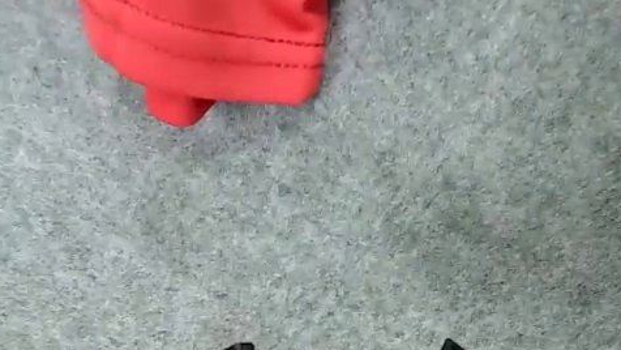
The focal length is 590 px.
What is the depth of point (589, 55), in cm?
18.3
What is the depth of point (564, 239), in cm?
20.5
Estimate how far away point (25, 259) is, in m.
0.215
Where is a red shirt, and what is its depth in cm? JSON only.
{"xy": [208, 17], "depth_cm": 14.8}
